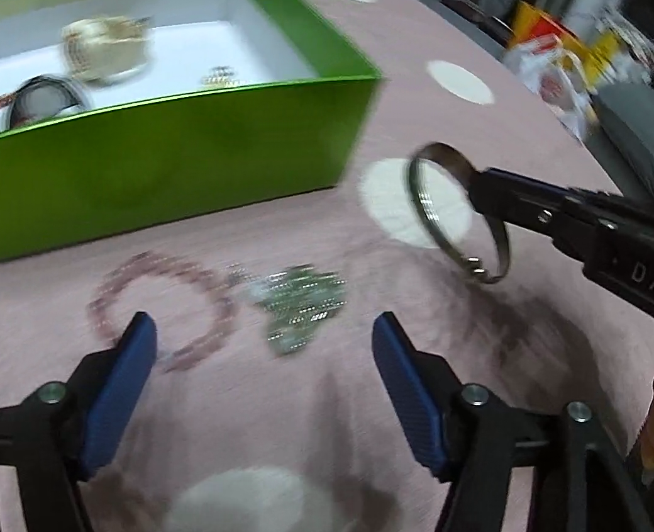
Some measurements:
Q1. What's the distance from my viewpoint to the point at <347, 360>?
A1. Roughly 16.5 cm from the viewpoint.

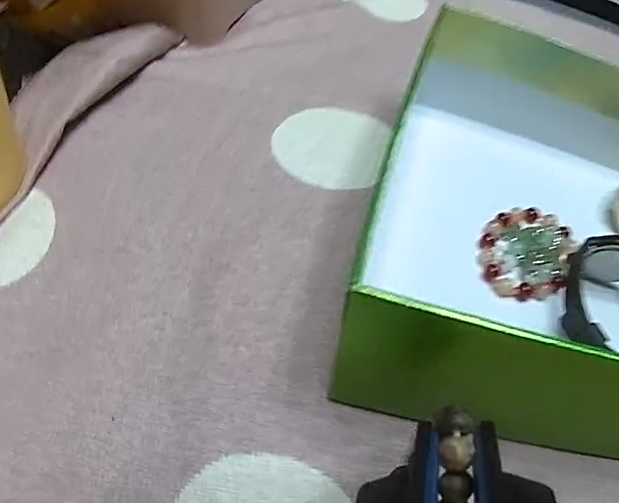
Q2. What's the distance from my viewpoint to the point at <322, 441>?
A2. Roughly 18.8 cm from the viewpoint.

